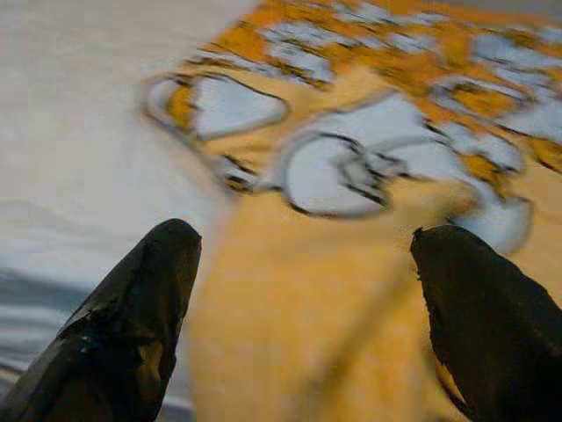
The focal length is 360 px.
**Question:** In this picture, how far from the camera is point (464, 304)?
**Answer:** 78 mm

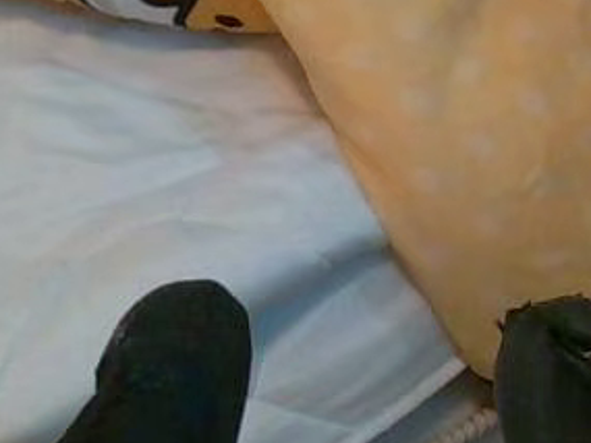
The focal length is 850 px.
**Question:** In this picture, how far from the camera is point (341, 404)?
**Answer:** 334 mm

